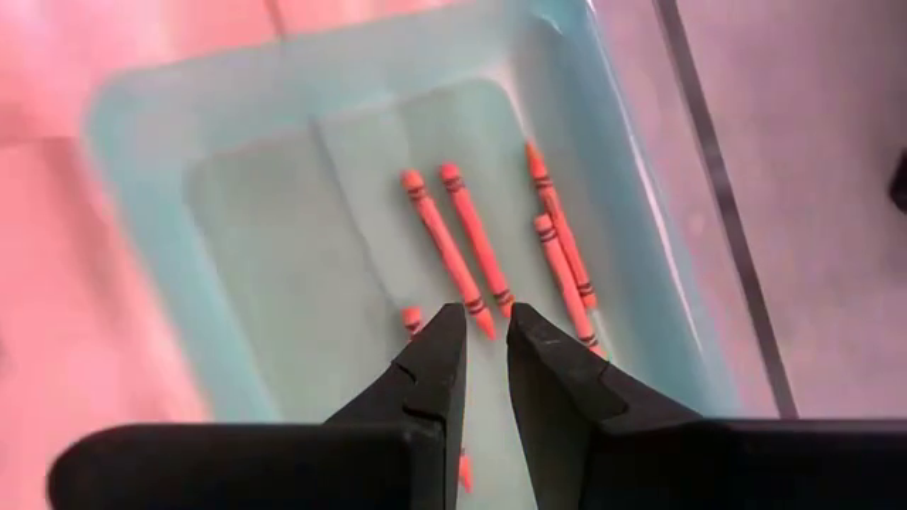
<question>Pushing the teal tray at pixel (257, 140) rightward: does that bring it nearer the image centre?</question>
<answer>Yes</answer>
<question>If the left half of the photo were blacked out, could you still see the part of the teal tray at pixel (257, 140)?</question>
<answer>No</answer>
